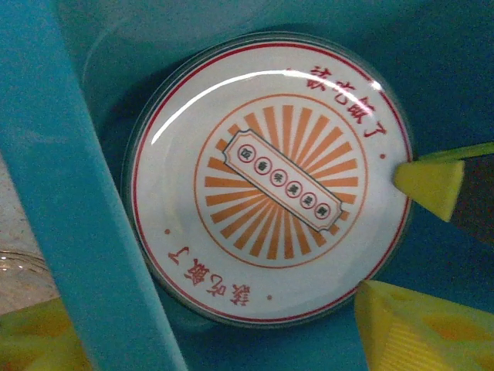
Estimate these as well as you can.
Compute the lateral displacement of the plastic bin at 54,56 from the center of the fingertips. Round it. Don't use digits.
three centimetres to the left
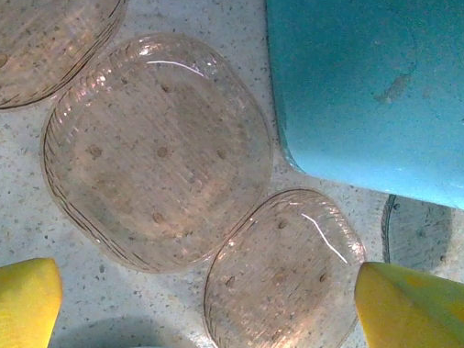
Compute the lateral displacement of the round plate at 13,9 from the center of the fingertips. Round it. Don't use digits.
twelve centimetres to the left
